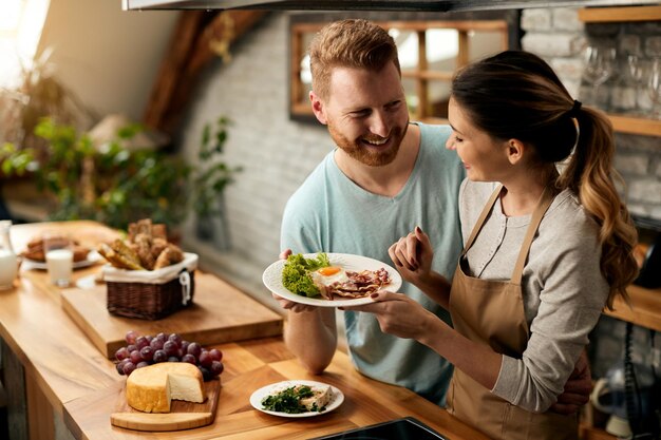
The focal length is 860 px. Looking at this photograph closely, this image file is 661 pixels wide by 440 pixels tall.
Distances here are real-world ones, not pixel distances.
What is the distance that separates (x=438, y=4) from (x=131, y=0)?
2.33ft

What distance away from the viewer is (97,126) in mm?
6746

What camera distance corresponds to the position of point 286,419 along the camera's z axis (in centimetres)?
190

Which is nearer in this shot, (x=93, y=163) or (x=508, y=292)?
(x=508, y=292)

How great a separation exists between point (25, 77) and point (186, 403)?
191 inches

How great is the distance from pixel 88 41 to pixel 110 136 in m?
0.72

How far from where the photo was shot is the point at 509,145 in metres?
1.79

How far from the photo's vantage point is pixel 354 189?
2.20m

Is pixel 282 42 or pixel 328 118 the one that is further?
pixel 282 42

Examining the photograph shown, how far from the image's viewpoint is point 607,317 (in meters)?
3.59

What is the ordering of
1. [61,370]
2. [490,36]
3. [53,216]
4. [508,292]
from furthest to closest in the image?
[53,216] > [490,36] > [61,370] > [508,292]

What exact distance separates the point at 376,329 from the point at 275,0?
3.06ft

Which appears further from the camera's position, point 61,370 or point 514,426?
point 61,370

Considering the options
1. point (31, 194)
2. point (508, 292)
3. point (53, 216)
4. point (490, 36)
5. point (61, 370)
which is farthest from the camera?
point (31, 194)

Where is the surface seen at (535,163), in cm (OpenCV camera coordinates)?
(44, -12, 182)

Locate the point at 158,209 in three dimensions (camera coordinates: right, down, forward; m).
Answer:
(-1.21, -0.07, 6.06)

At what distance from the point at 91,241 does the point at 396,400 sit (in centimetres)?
199

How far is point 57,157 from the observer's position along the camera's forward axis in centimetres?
596

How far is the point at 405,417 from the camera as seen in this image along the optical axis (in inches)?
73.1

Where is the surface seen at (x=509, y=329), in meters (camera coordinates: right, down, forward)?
(0.38, 0.24, 1.84)

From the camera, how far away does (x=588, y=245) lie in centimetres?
169

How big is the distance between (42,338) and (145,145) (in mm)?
4563

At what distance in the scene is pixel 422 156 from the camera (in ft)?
7.32
